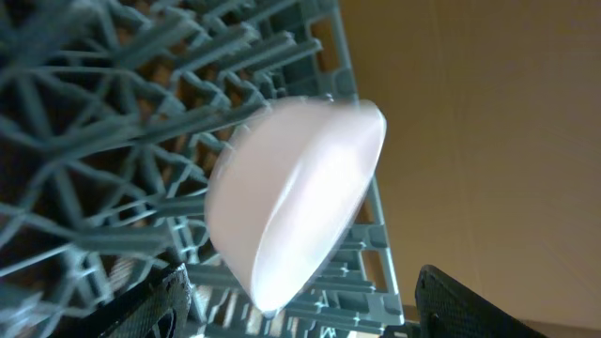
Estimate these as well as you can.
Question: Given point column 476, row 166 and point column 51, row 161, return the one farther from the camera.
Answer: Farther: point column 476, row 166

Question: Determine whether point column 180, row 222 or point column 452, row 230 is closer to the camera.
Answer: That would be point column 180, row 222.

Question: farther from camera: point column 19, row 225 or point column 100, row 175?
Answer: I think point column 100, row 175.

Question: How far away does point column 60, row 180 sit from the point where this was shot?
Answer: 176 mm from the camera.

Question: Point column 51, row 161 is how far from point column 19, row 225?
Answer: Looks like 38 mm.

